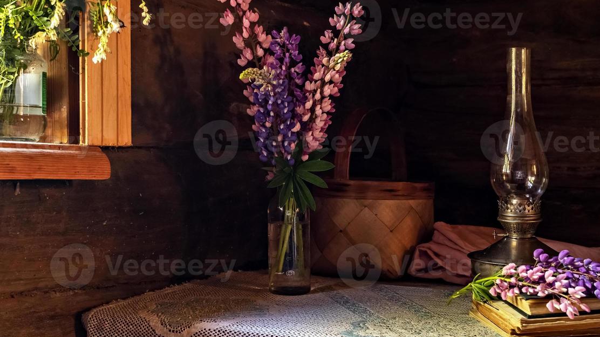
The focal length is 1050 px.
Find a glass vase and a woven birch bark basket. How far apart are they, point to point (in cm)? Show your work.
Glass vase: at (288, 248), depth ≈ 155.5 cm
Woven birch bark basket: at (369, 213), depth ≈ 168.4 cm
Gap in the image plane ≈ 12.5 cm
Depth gap = 168.4 − 155.5 = 12.9 cm
Distance = √(gap in the image plane² + depth gap²) = √(12.5² + 12.9²) = 18.0 cm
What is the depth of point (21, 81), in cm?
142.4
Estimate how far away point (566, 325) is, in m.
1.299
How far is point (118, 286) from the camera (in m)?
1.508
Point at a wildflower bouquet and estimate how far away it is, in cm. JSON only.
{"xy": [285, 89], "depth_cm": 154.0}
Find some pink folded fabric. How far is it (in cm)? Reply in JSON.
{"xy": [474, 239], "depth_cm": 181.5}
